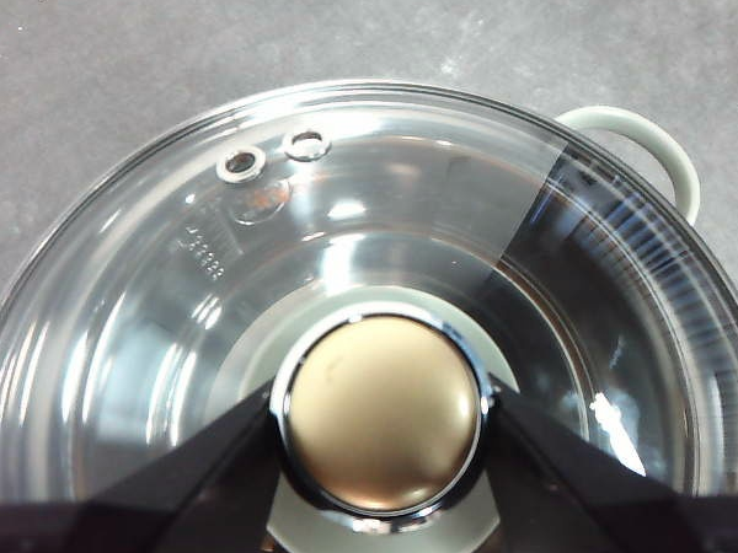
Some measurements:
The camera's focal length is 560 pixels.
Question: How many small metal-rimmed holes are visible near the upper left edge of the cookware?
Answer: There are two small metal-rimmed holes.

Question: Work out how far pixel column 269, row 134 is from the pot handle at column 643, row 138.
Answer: It comes to 156 mm.

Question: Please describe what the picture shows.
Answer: The picture shows a close view from above of a pot covered by a glass lid with a round gold-toned knob, resting on a grey surface, with dark gripper fingers on either side of the knob.

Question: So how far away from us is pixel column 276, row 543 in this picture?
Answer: It's 125 mm away.

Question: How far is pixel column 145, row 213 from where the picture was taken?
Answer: It's roughly 170 mm from the lens.

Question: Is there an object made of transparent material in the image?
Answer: Yes, there is.

